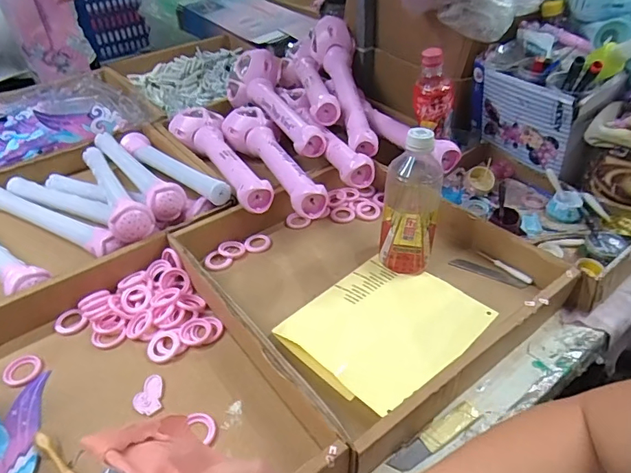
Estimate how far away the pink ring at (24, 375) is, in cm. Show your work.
Opposite edges: (3, 382), (41, 359)
Physical span ≈ 4.9 cm
Span in the image = sqrt((41 - 3)^2 + (382 - 359)^2) = 44 px
Focal length ≈ 460 px
Distance = focal length * physical span / span in the image = 460 * 4.9 / 44 = 51.2 cm
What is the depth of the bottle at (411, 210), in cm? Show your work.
Opposite edges: (421, 127), (401, 274)
Physical span ≈ 18.3 cm
Span in the image = sqrt((421 - 401)^2 + (274 - 127)^2) = 148 px
Distance = focal length * physical span / span in the image = 460 * 18.3 / 148 = 56.9 cm
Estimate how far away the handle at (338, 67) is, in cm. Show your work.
Opposite edges: (326, 15), (361, 152)
Physical span ≈ 25.0 cm
Span in the image = sqrt((361 - 326)^2 + (152 - 15)^2) = 141 px
Distance = focal length * physical span / span in the image = 460 * 25.0 / 141 = 81.6 cm
